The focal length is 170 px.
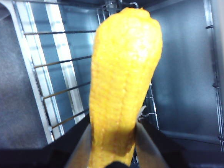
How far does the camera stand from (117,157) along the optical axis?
0.349ft

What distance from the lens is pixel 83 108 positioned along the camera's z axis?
254 millimetres

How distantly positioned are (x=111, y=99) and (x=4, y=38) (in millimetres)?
151

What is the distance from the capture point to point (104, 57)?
0.086 meters

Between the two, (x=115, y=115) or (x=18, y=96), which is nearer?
(x=115, y=115)

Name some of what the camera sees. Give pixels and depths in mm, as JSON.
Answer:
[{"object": "corn", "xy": [123, 77], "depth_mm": 87}]

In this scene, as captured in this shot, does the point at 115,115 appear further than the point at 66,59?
No

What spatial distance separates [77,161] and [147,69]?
0.055 m

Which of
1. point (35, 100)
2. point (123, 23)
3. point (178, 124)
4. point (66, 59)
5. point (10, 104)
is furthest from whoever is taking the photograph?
point (178, 124)

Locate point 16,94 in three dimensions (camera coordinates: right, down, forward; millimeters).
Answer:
(-102, 11, 186)

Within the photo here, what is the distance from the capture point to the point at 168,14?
271mm

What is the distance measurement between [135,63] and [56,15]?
182 mm

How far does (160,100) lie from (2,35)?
0.264 meters

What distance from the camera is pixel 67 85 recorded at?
23.6cm

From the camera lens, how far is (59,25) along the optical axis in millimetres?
231

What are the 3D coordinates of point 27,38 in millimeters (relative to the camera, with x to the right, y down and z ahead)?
(-96, -52, 199)

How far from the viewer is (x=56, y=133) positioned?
22.1 cm

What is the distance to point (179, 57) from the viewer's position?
0.283m
